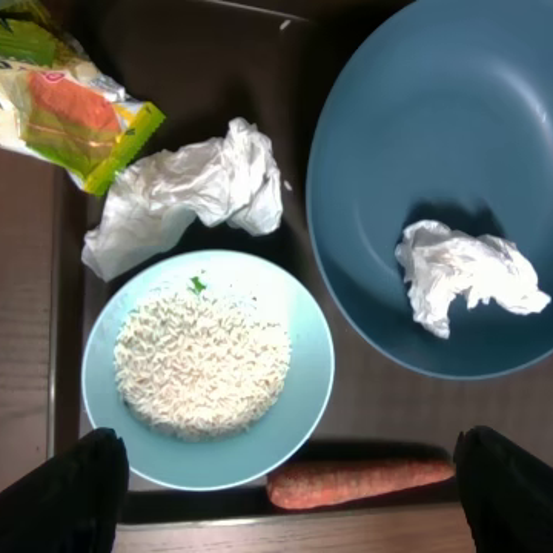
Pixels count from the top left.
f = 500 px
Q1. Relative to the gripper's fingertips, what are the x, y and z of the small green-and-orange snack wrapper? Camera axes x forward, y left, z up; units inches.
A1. (4.3, 4.1, 4.2)

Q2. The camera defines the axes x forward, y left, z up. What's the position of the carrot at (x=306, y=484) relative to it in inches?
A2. (11.3, -0.4, -4.7)

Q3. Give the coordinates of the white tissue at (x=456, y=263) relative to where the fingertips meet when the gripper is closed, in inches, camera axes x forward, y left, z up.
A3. (7.1, -3.7, 1.6)

